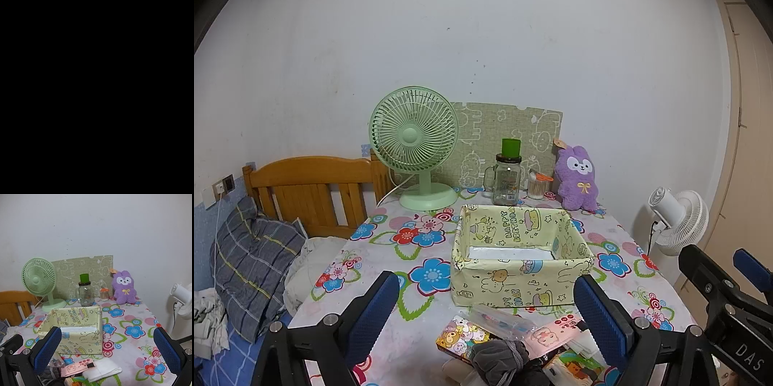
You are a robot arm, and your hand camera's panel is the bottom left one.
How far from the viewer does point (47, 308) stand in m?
0.639

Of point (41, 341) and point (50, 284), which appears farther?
point (50, 284)

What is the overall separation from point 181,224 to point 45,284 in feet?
3.486

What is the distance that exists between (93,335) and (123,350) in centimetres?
12.1

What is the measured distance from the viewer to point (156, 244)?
2.155ft

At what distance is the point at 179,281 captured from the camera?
72.4 centimetres

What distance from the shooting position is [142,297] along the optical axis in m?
0.777

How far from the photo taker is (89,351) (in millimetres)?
299

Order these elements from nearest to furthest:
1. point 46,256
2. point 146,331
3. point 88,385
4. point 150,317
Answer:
point 88,385 → point 146,331 → point 150,317 → point 46,256

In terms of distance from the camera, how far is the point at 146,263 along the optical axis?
0.703m

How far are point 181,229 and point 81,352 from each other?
1.032 metres

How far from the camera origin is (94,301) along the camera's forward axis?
704mm

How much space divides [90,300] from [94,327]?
0.764 feet

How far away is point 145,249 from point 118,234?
0.691 ft

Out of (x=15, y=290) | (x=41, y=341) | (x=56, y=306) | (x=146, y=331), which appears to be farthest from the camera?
(x=15, y=290)

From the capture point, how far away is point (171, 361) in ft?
0.184

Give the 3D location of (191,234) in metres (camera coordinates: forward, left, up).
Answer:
(0.593, -0.785, 0.494)

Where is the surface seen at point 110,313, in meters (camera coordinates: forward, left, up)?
(0.539, -0.068, -0.118)

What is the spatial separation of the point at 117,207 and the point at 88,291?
593 millimetres

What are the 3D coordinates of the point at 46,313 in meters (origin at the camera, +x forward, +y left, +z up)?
(0.604, 0.294, -0.136)

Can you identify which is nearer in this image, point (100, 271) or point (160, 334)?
point (160, 334)

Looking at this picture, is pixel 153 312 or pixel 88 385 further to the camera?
pixel 153 312

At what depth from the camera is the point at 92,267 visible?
729mm
